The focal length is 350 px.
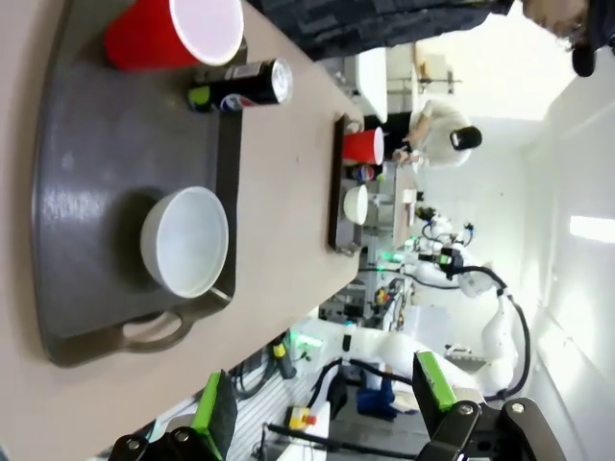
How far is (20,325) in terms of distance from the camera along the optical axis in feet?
0.698

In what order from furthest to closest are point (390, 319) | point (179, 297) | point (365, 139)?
point (390, 319) > point (365, 139) > point (179, 297)

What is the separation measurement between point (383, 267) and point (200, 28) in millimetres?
3154

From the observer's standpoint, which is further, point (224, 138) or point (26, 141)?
point (224, 138)

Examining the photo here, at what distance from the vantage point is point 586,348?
2558mm

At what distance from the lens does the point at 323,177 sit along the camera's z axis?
86.8cm

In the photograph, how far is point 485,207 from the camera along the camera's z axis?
4324 mm

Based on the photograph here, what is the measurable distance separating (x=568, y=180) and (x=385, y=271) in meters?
2.634

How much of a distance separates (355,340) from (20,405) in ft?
3.365

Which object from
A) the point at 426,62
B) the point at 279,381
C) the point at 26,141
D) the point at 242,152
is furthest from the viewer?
the point at 426,62

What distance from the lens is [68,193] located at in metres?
0.255

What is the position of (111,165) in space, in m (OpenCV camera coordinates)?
(-0.182, -0.070, 0.300)

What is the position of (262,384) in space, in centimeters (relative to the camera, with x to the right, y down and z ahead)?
(-11.5, 45.2, 100.6)

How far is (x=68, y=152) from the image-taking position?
0.249 m

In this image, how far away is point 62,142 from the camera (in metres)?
0.241

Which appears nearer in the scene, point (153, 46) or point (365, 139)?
point (153, 46)

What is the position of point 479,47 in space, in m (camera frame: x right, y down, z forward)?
(2.568, -2.720, 3.993)

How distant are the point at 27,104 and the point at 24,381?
0.747 feet

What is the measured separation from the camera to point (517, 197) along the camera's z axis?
13.531 feet

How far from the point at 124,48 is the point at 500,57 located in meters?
5.249

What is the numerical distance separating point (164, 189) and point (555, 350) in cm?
438.1

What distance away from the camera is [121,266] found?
32.5 cm

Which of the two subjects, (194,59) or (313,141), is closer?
(194,59)
